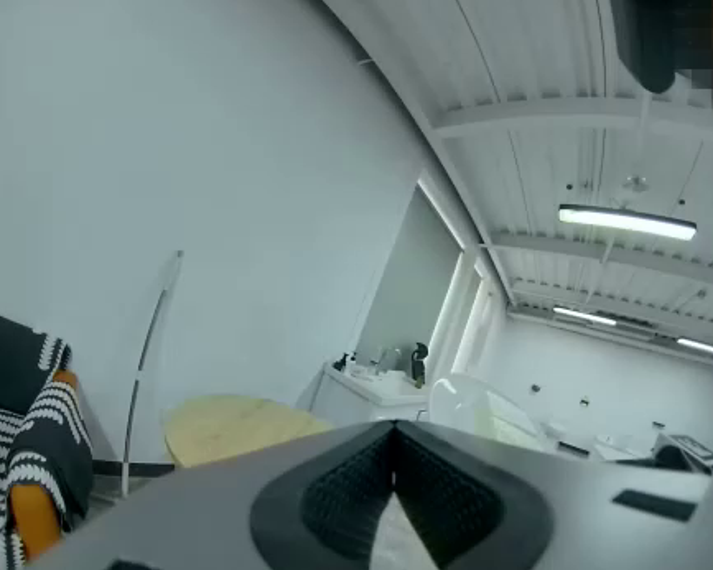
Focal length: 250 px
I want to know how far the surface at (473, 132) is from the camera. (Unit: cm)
148.3 cm
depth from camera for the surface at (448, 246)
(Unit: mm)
2644 mm
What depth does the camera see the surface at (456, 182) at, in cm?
204.4 cm
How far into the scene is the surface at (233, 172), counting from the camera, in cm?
102.4 cm
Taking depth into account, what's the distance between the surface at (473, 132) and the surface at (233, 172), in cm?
152.2 cm
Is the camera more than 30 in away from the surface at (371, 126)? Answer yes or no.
Yes
